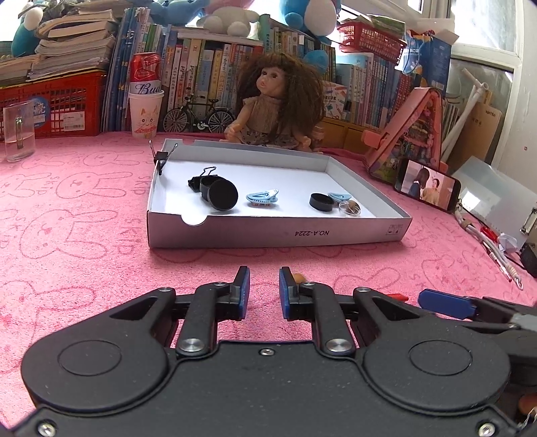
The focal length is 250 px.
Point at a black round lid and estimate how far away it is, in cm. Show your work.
Location: (222, 195)
Edge pixels: (211, 183), (234, 206)
Apparent span = √((234 - 211)² + (206 - 183)²) = 33 px
Actual span ≈ 3.4 cm
Distance = focal length × actual span / apparent span = 250 × 3.4 / 33 = 25.8 cm
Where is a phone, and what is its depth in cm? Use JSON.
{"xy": [431, 187], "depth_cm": 46.1}
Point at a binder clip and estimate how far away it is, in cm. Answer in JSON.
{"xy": [161, 157], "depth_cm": 27.8}
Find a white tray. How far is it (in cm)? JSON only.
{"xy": [181, 219], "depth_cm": 18.5}
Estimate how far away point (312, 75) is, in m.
0.455
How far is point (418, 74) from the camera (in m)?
0.625
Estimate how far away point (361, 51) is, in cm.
59.5
